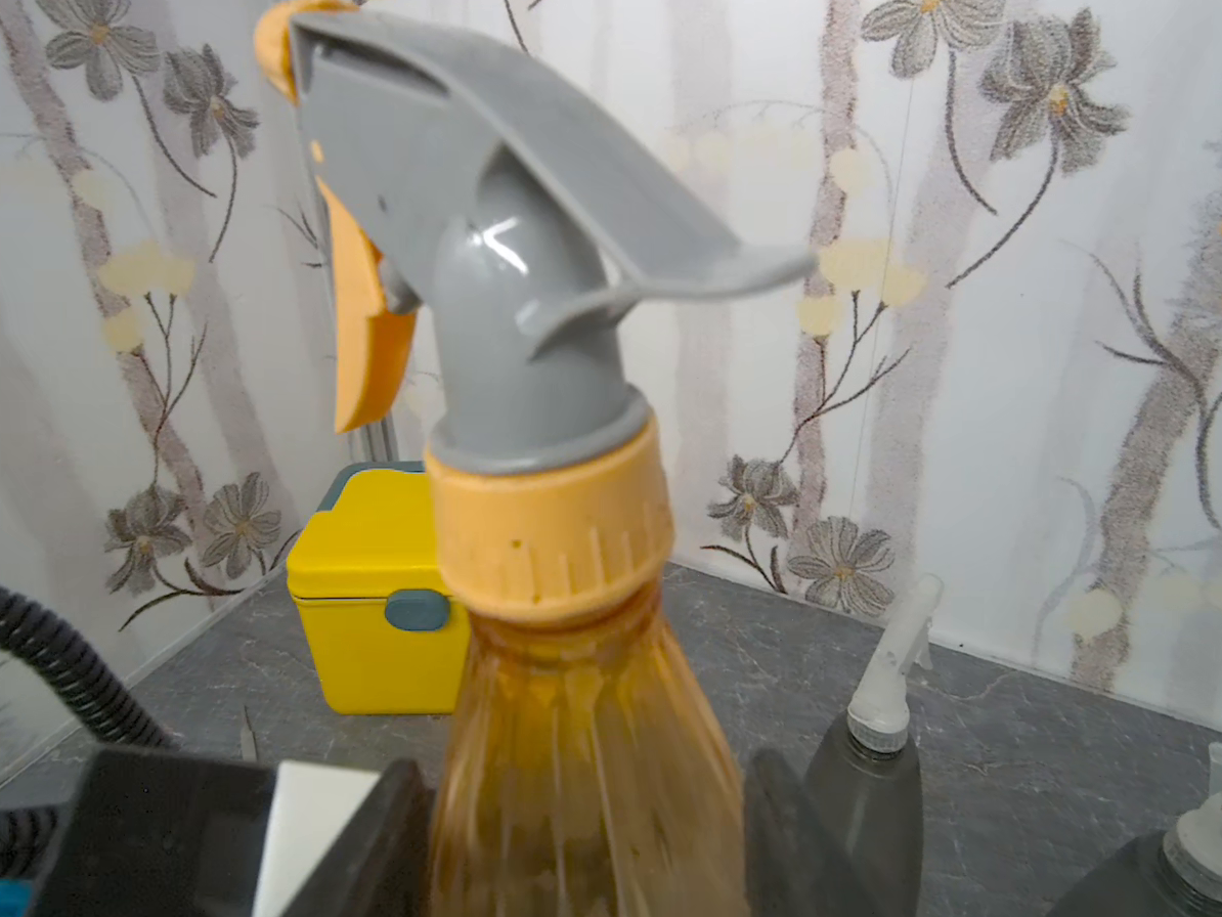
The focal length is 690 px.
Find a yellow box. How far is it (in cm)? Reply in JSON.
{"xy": [384, 622], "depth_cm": 54.7}
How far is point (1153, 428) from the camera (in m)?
0.521
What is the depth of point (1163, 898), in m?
0.329
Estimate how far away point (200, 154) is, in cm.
67.4
